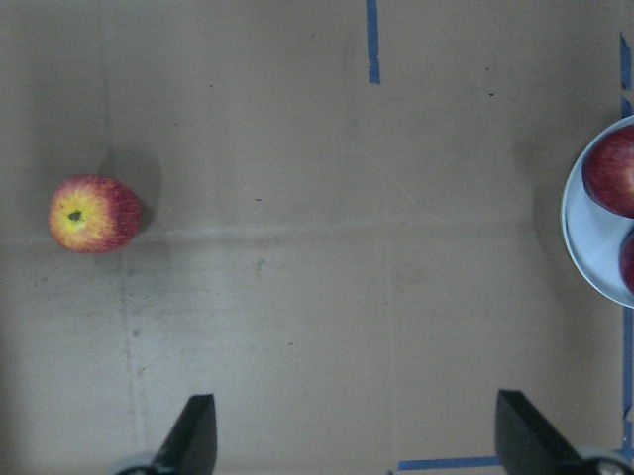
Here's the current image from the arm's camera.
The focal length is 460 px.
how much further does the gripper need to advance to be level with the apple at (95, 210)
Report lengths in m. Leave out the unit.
0.213
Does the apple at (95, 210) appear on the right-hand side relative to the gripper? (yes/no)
No
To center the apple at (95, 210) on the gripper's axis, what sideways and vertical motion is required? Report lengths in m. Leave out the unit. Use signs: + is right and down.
[-0.192, -0.061]
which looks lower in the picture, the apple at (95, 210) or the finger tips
The finger tips
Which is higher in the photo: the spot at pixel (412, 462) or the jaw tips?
The jaw tips
